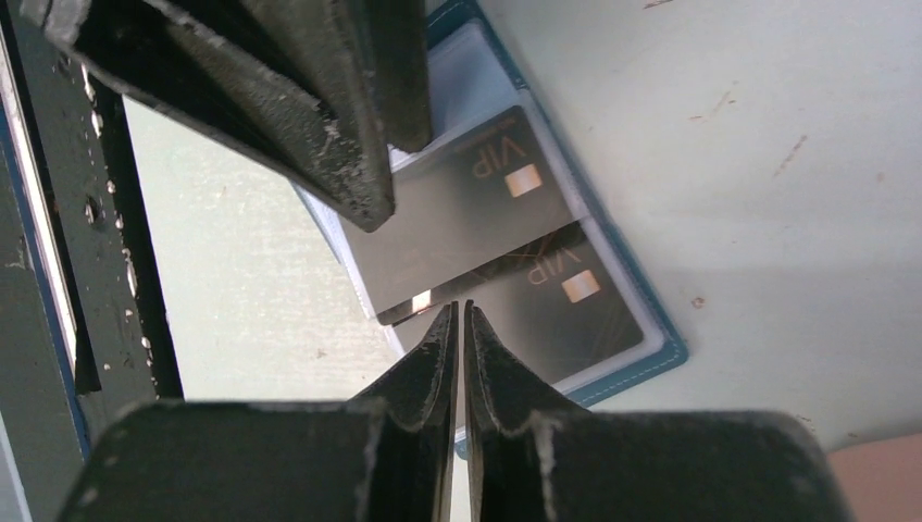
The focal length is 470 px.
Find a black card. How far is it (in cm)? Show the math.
Pixel: (482, 203)
Opposite edges: (353, 255), (547, 162)
Size in the image = √((547 - 353)² + (255 - 162)²) = 215 px
True size ≈ 8.5 cm
Depth = focal length · true size / size in the image = 470 · 8.5 / 215 = 18.6 cm
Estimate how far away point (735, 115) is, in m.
0.157
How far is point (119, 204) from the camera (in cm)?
23.2
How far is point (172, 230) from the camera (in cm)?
22.7
